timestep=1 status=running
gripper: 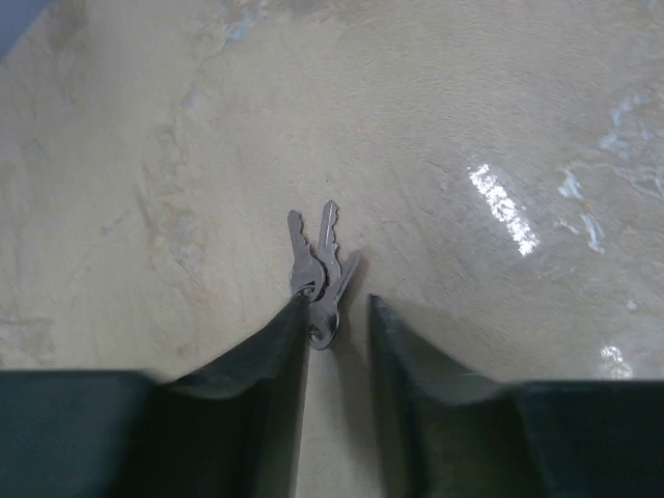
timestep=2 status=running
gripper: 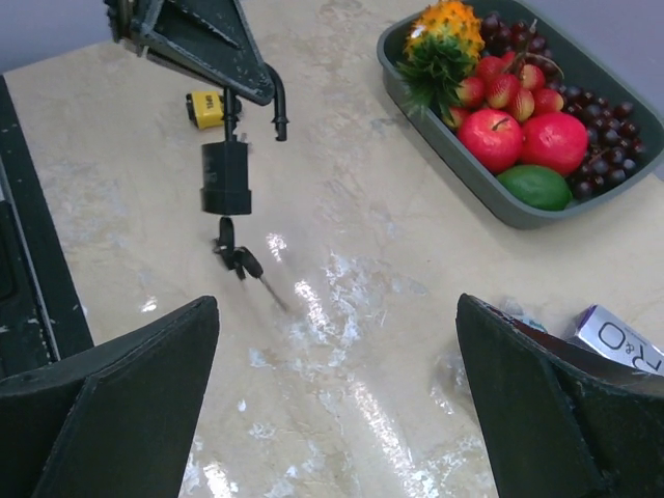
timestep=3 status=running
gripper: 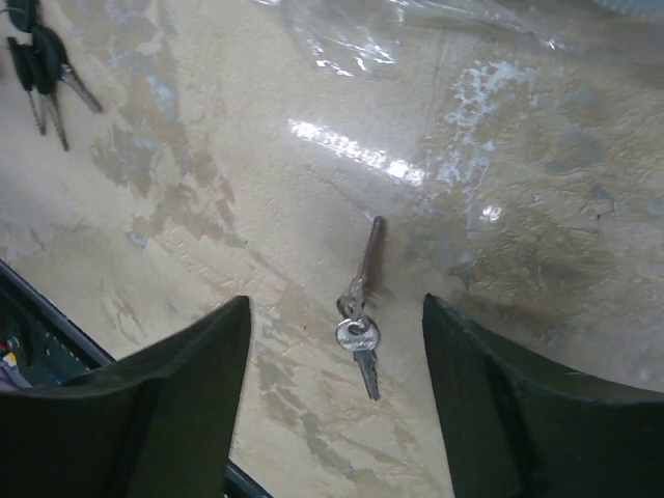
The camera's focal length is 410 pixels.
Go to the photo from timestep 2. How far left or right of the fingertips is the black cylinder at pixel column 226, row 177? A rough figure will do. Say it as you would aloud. seven centimetres left
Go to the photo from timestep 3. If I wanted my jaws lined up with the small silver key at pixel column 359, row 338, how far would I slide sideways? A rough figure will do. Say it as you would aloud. one centimetre right
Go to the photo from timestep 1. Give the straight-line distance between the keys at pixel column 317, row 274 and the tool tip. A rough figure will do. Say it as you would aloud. two centimetres
